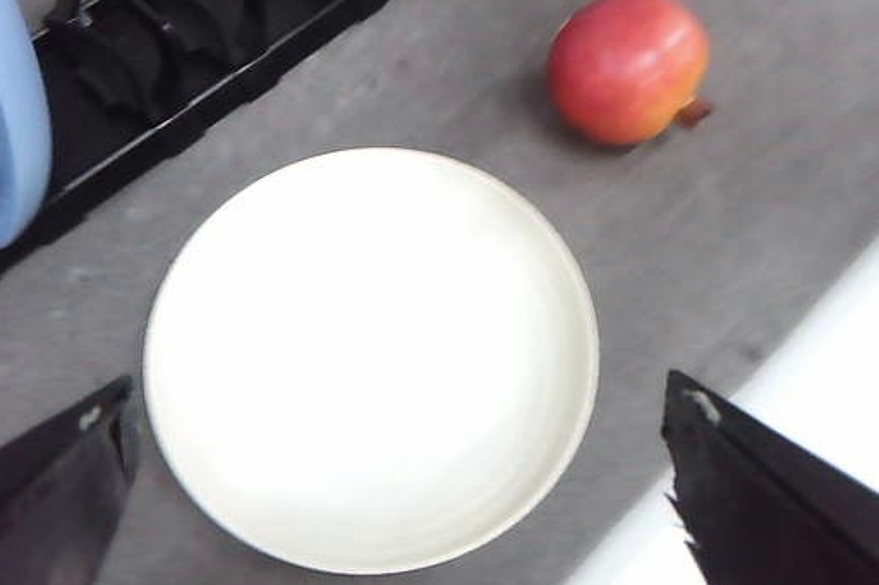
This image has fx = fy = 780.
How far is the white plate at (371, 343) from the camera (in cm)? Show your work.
Real size: about 20.7 cm
Edges: (145, 361), (596, 361)
Apparent size = 596 - 145 = 451 px
Depth = focal length * real size / apparent size = 780 * 20.7 / 451 = 35.8 cm
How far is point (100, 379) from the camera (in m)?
0.37
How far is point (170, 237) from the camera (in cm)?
41.3
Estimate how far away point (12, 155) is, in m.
0.30
